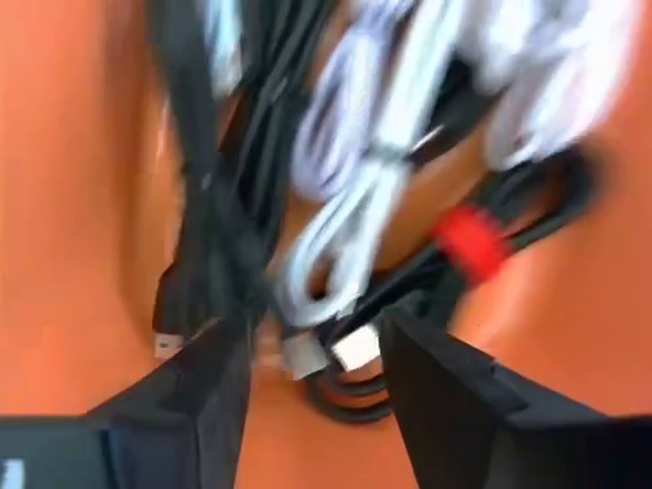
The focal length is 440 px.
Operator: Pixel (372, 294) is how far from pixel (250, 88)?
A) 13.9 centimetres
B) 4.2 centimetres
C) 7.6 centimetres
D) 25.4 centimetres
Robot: C
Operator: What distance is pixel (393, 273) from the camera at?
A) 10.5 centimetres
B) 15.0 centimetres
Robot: B
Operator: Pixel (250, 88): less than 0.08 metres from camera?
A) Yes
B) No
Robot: B
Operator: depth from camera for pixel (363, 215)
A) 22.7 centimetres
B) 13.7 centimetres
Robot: B
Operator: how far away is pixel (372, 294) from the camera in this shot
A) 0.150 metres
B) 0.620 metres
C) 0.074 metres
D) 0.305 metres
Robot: A
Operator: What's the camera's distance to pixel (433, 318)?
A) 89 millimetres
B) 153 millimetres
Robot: B
